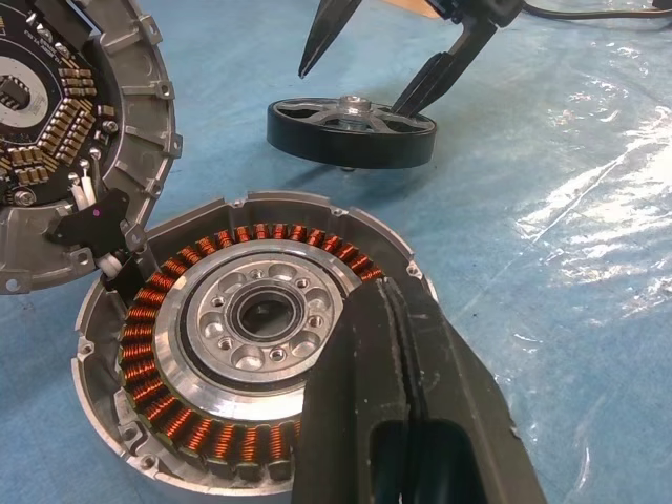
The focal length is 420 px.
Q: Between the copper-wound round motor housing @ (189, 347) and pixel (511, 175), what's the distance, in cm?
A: 19.2 cm
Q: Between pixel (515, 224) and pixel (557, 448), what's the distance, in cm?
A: 10.6 cm
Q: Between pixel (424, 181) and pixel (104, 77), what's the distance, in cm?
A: 15.2 cm
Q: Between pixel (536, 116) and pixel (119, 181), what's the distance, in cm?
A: 26.1 cm
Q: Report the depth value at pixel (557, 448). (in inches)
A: 5.0 in
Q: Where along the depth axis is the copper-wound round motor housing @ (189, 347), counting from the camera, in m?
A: 0.108 m
